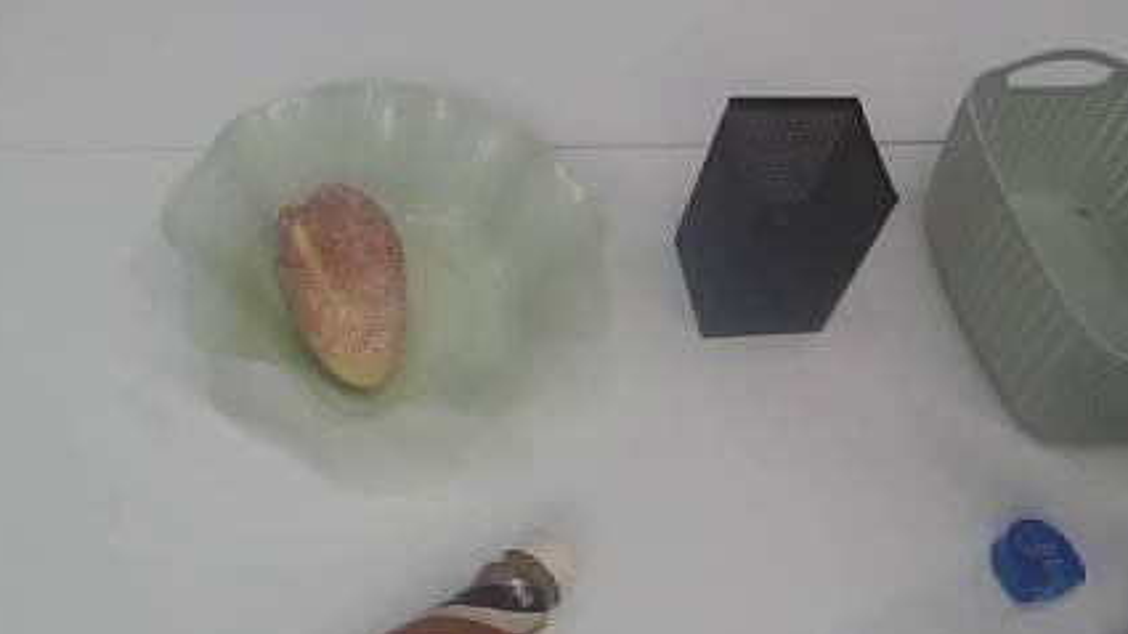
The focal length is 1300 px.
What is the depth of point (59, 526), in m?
0.589
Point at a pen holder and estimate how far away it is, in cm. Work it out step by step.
Pixel: (778, 226)
Opposite edges: (786, 99), (786, 332)
Size in the image = 332 - 99 = 233 px
Actual size: about 12.4 cm
Distance from the camera = focal length * actual size / size in the image = 1300 * 12.4 / 233 = 69.2 cm
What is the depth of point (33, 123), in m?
0.711
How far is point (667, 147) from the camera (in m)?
0.779
